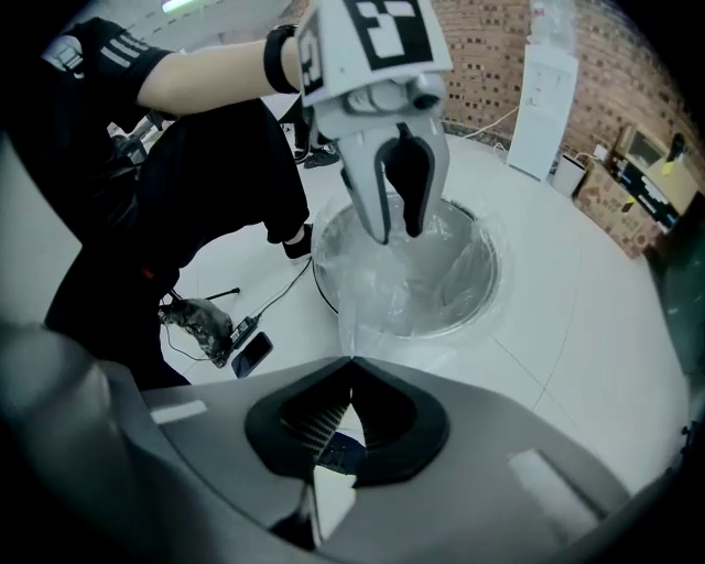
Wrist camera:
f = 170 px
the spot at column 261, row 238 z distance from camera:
0.774 metres
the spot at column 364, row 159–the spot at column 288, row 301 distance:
0.532 metres
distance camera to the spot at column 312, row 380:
0.075 metres
